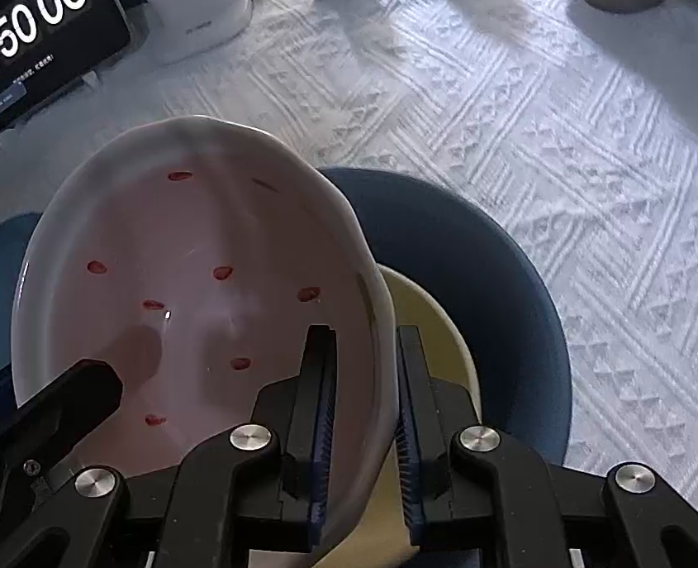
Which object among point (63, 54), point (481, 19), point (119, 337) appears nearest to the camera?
point (119, 337)

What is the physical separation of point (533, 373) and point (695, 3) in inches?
11.58

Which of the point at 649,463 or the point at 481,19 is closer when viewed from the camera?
the point at 649,463

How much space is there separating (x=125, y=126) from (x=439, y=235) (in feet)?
1.107

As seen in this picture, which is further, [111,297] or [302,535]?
[111,297]

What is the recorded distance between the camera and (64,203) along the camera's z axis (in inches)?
5.28

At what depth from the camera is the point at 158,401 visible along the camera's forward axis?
16.3 centimetres

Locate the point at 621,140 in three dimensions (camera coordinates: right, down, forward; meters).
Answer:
(0.144, -0.071, 0.232)

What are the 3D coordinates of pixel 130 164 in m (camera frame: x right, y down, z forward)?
(-0.065, -0.033, 0.136)

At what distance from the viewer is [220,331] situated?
17.0cm

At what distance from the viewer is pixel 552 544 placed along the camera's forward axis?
0.200 ft

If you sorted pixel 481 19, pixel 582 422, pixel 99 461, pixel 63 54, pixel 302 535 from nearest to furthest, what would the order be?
pixel 302 535 → pixel 99 461 → pixel 582 422 → pixel 481 19 → pixel 63 54

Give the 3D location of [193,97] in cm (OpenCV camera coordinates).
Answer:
(-12.6, -14.6, 37.4)

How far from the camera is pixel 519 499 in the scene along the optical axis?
7.0 centimetres

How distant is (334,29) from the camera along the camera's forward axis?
353mm

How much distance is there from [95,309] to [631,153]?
0.827 ft

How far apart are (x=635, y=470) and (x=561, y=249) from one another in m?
0.167

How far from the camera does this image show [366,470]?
10.4 cm

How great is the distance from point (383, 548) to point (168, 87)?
392 millimetres

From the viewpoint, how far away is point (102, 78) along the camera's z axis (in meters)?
0.444

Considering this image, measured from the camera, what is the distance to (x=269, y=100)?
0.341m

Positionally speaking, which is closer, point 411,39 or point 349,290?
point 349,290

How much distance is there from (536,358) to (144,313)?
0.126m
